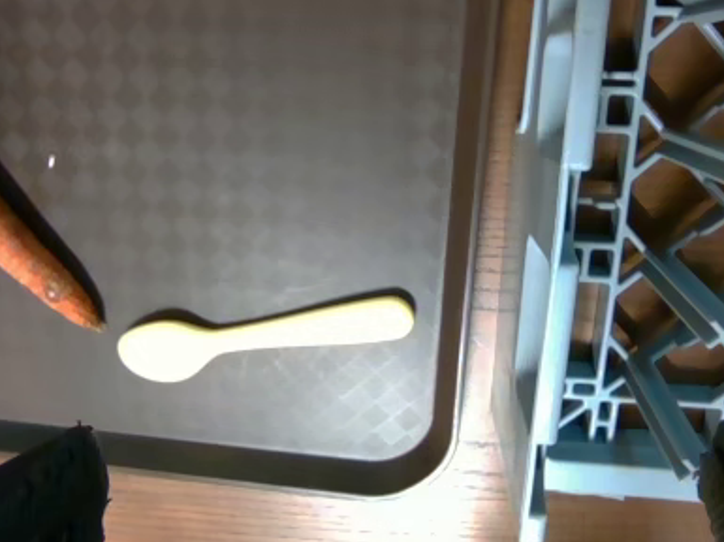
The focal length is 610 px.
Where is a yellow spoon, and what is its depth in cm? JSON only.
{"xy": [166, 349], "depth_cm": 32.0}
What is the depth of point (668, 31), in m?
0.24
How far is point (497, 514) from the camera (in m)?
0.34
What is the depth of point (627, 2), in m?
0.24
